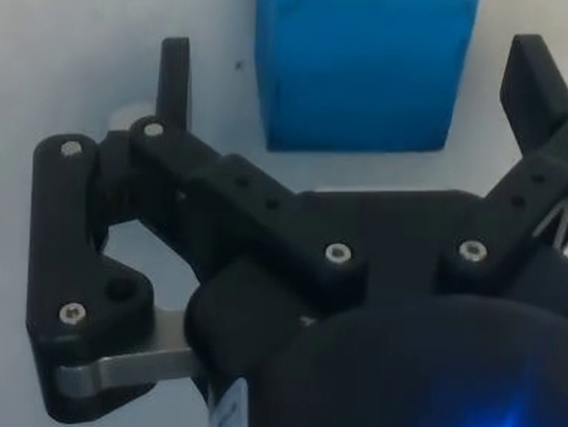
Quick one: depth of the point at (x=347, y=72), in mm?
Roughly 229 mm.
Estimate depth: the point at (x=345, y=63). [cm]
Roughly 22.7 cm.
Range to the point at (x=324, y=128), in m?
Roughly 0.240 m.
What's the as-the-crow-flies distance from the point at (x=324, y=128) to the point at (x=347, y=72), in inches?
Roughly 0.7 in.
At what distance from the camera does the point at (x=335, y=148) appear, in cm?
Roughly 24.4 cm.
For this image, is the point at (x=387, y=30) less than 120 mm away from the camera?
Nope.
